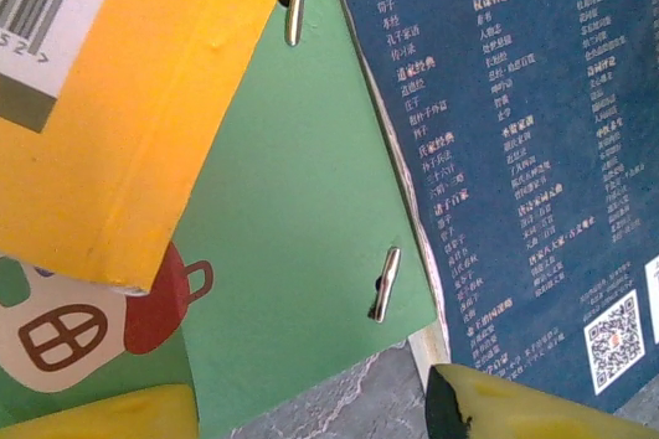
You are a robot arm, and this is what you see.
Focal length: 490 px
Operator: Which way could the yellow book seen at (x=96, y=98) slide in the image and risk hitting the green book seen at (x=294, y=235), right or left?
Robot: right
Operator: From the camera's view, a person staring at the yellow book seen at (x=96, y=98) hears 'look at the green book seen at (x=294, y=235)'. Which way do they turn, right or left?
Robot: right
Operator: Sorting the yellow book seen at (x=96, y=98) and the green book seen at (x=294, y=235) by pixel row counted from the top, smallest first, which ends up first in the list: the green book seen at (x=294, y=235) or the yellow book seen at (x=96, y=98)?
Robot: the yellow book
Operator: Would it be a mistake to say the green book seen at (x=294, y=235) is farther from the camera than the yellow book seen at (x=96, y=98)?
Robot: no
